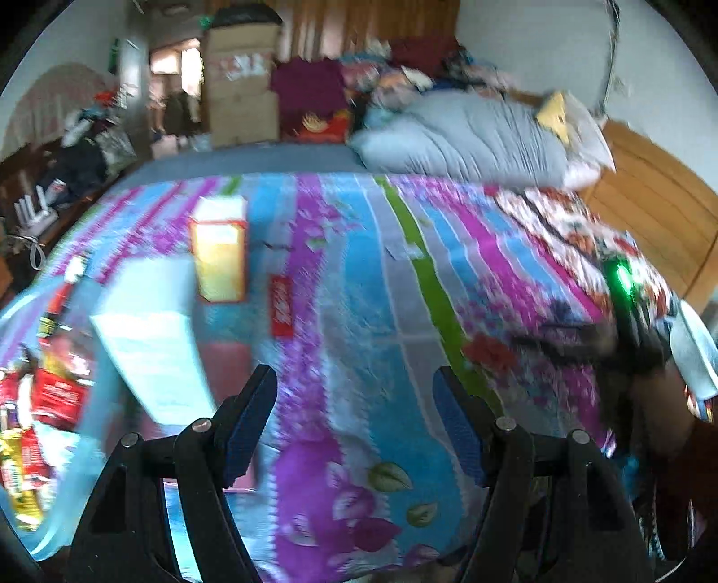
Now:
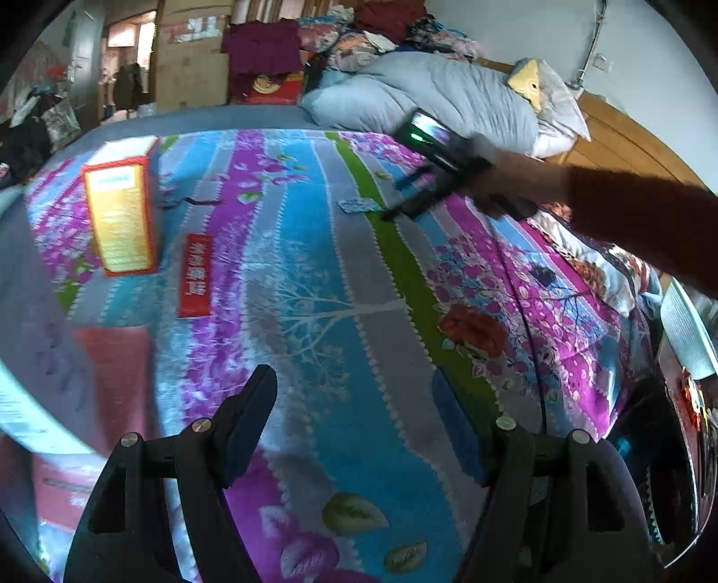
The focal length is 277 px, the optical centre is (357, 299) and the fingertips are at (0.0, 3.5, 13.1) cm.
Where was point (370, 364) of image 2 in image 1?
[409, 377]
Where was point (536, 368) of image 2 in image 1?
[541, 386]
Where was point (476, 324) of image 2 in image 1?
[492, 350]
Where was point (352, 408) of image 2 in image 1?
[395, 406]
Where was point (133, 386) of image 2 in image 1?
[239, 384]
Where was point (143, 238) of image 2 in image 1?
[239, 279]
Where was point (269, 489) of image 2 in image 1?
[333, 452]
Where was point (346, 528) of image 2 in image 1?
[383, 486]
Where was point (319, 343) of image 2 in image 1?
[374, 360]
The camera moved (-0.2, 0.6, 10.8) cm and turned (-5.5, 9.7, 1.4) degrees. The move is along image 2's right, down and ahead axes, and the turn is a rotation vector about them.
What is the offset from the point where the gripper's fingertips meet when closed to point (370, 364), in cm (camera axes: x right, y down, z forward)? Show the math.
In image 1: (409, 377)
Lens distortion: too large to triangulate
Depth by eye ≈ 24.5 cm
Right of the camera ≈ 1.1 cm
Down from the camera ≈ 5.9 cm
From the fingertips = (right, down, depth) - fingertips = (1.1, 5.9, 24.5) - (0.0, 3.5, 13.1) = (1.1, 2.4, 11.4) cm
Between the fingers? no
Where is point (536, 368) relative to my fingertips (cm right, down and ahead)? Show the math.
In image 1: (541, 386)
Lens distortion: too large to triangulate
Depth by eye ≈ 27.1 cm
Right of the camera ≈ 21.2 cm
Down from the camera ≈ 8.3 cm
From the fingertips = (right, down, depth) - fingertips = (21.2, 8.3, 27.1) - (0.0, 3.5, 13.1) = (21.2, 4.8, 14.0) cm
Between the fingers? no
